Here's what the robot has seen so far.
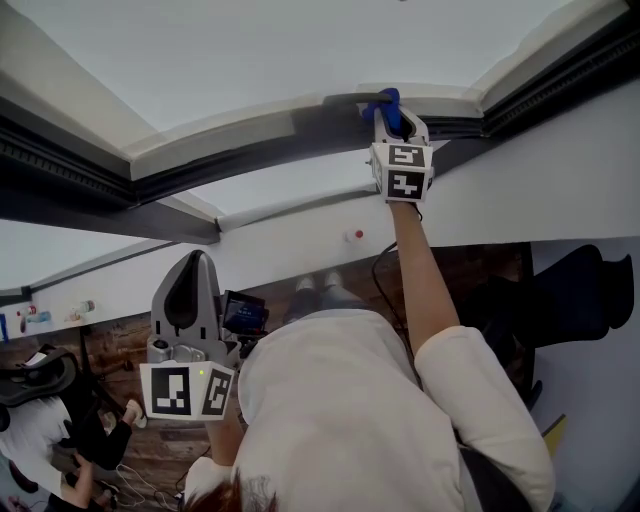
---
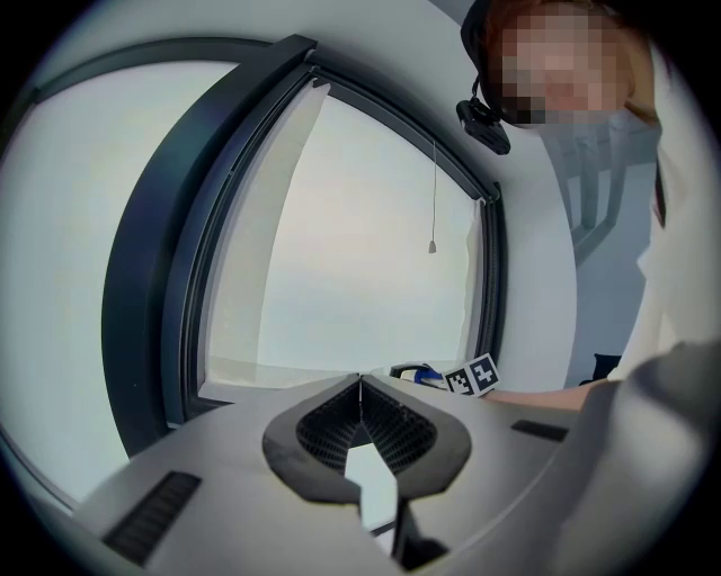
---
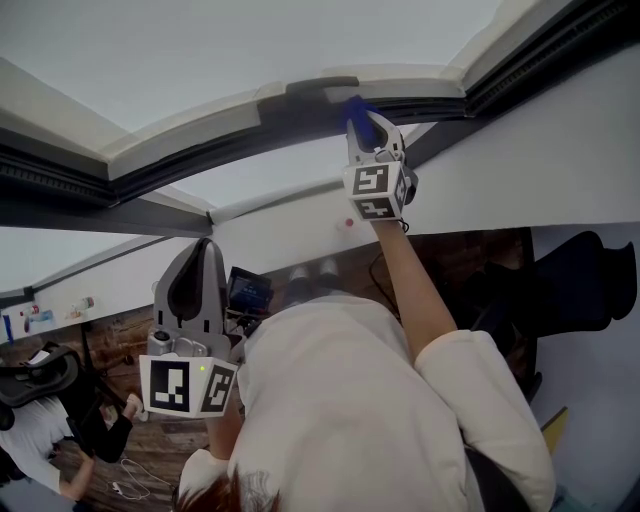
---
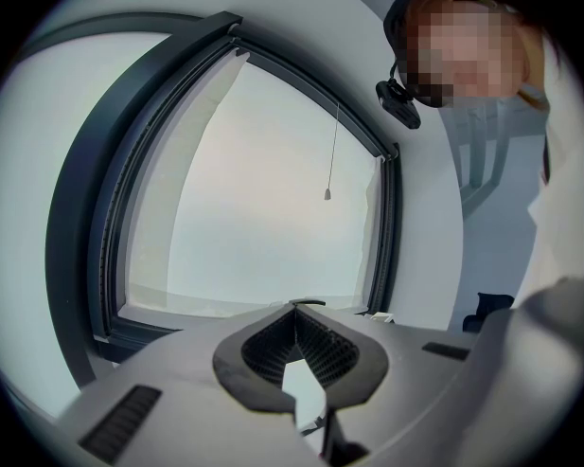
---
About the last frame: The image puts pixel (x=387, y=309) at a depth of 50.0 cm.
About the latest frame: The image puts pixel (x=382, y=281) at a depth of 51.6 cm.
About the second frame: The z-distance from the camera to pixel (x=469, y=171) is 47.5 cm.
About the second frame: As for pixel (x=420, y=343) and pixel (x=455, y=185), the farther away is pixel (x=455, y=185).
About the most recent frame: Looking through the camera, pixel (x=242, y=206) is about 31.5 cm away.
